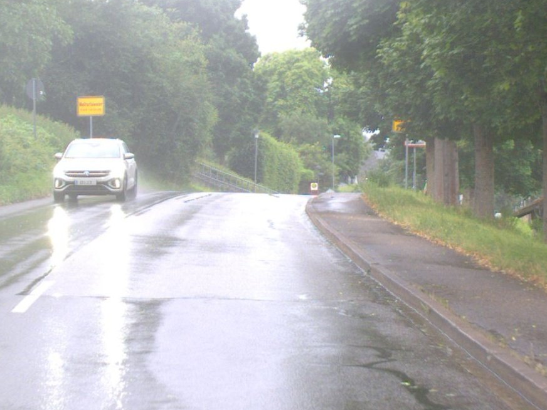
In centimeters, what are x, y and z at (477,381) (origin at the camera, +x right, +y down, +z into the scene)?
(136, 118, 1448)

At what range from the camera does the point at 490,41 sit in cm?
2750

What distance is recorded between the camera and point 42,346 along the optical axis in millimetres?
16197

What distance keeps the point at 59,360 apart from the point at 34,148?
1665 inches

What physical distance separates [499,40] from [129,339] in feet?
152

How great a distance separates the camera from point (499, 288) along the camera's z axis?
21728 mm

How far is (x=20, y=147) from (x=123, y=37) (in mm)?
26149

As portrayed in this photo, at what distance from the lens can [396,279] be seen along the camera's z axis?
80.6 ft

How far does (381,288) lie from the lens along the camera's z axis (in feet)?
76.7

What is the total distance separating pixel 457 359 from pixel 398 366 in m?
0.67

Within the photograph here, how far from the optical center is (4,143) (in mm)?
51928

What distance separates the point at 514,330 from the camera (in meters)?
17.1

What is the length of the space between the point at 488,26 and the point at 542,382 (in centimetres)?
1484

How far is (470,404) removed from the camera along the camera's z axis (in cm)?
1282

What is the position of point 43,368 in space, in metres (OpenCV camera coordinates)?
(-1.56, 1.10, 14.56)

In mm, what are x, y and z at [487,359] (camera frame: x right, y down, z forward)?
(1572, 1132, 15889)

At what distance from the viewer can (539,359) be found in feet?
47.9
